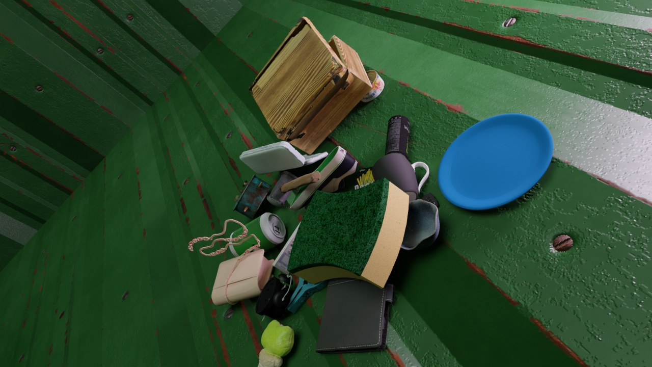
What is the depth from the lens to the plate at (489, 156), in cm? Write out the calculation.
Edge pixels: (440, 161), (550, 161)
Actual size across the view ≈ 21.4 cm
Size in the image = 550 - 440 = 110 px
Focal length ≈ 470 px
Distance = focal length × actual size / size in the image = 470 × 21.4 / 110 = 91.4 cm
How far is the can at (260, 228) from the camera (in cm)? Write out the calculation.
Edge pixels: (231, 253), (283, 223)
Actual size across the view ≈ 15.8 cm
Size in the image = √((283 - 231)² + (253 - 223)²) = 60 px
Distance = focal length × actual size / size in the image = 470 × 15.8 / 60 = 123.8 cm
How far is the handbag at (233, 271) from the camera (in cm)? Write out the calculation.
Edge pixels: (225, 220), (259, 295)
Actual size across the view ≈ 20.1 cm
Size in the image = √((259 - 225)² + (295 - 220)²) = 82 px
Distance = focal length × actual size / size in the image = 470 × 20.1 / 82 = 115.2 cm
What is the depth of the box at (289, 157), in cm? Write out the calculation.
Edge pixels: (249, 168), (327, 153)
Actual size across the view ≈ 22.2 cm
Size in the image = √((327 - 249)² + (168 - 153)²) = 79 px
Distance = focal length × actual size / size in the image = 470 × 22.2 / 79 = 132.1 cm
